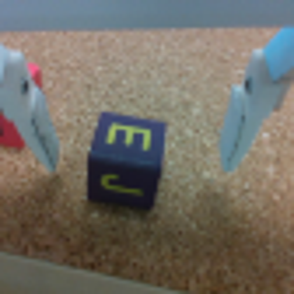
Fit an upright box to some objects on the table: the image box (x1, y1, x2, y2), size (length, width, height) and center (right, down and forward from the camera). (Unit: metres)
dark purple letter cube: [88, 112, 164, 210]; [0.035, 0.033, 0.035]; [-0.011, 0.009, 0.193] m

